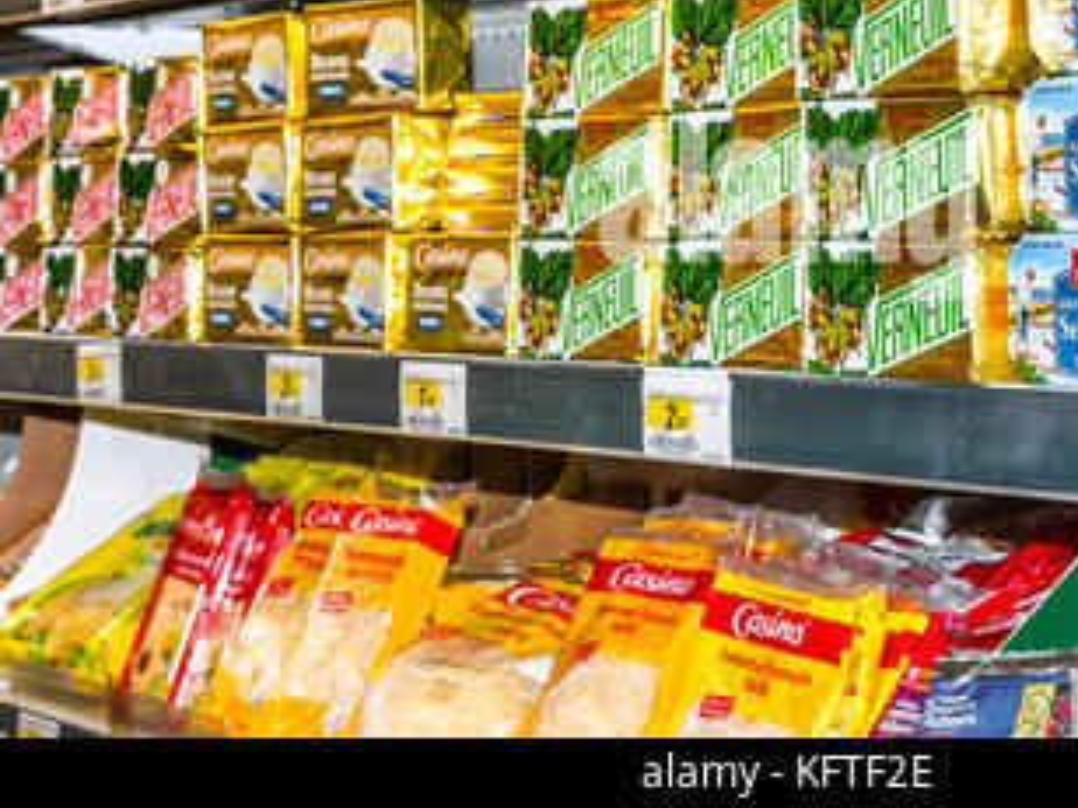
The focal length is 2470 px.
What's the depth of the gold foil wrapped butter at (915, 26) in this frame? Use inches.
The gold foil wrapped butter at (915, 26) sits about 47.5 inches away.
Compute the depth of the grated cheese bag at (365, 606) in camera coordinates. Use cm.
About 152.4 centimetres from the camera.
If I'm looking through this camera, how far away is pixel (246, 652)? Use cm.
156.8 centimetres, roughly.
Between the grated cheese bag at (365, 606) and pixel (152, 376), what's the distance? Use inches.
I'd say 7.9 inches.
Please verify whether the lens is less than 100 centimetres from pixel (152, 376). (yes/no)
No.
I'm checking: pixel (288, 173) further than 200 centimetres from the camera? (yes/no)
No.
